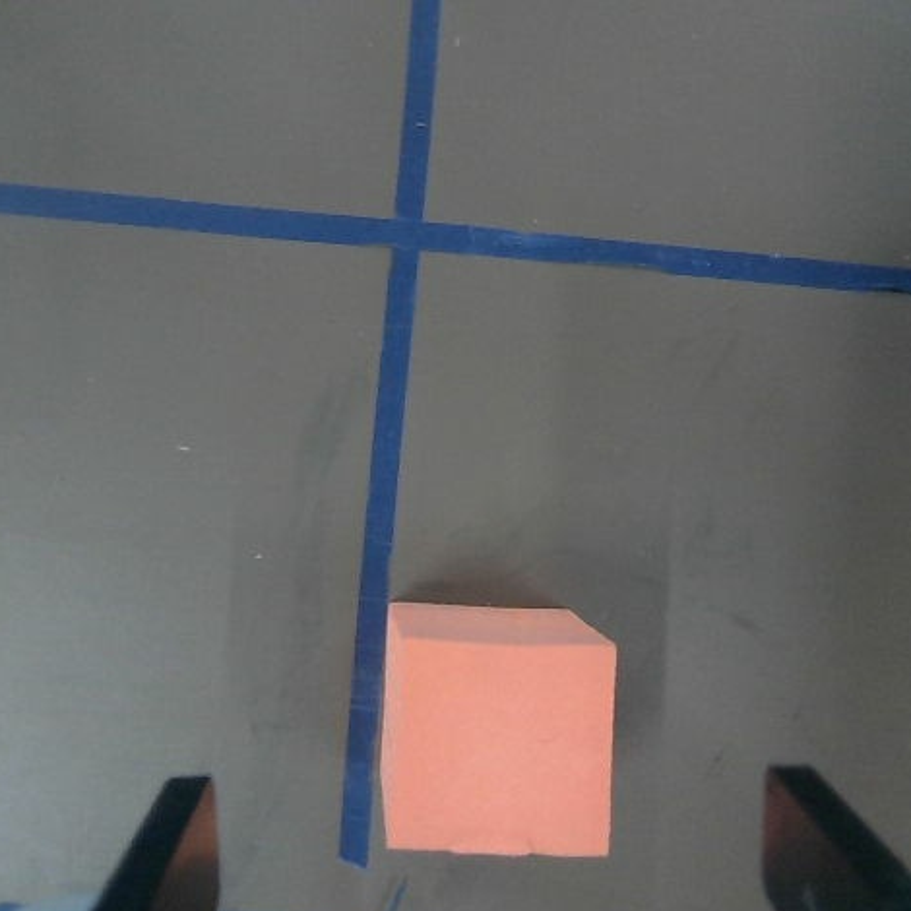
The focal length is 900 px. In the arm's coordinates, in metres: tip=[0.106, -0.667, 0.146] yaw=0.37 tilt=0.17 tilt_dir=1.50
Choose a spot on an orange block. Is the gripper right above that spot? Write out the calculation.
Orange block: pixel (497, 692)
Going straight down, the gripper lands at: (441, 696)
Offset right in the picture ≈ 0.015 m
Offset up in the picture ≈ 0.001 m
Picture right, in the arm's axes = (cos(yaw), sin(yaw)) = (cos(0.37), sin(0.37)) = (0.932, 0.362)
Picture up, in the arm's axes = (-sin(yaw), cos(yaw)) = (-0.362, 0.932)
Move = offset right × picture right + offset up × picture up = 0.015 × (0.932, 0.362) + 0.001 × (-0.362, 0.932) = (0.014, 0.006) m
Target = tip + move = (0.106, -0.667) + (0.014, 0.006) = (0.120, -0.661) m
Length of the move = √(0.014² + 0.006²) = 0.015 m
Lined up (within 0.02 m)? 0.015 < 0.02, so yes
